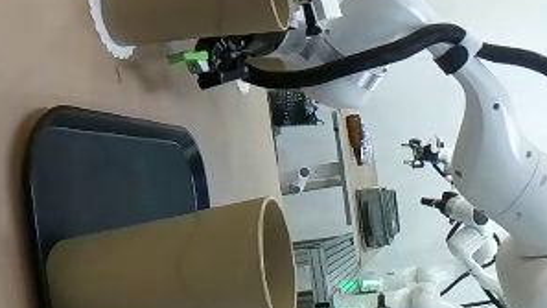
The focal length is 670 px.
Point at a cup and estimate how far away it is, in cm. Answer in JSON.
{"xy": [210, 268], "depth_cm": 38.4}
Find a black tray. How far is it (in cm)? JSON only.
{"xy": [100, 170], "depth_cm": 53.5}
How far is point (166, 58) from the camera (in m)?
0.732
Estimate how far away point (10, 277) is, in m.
0.401
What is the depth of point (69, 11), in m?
0.522
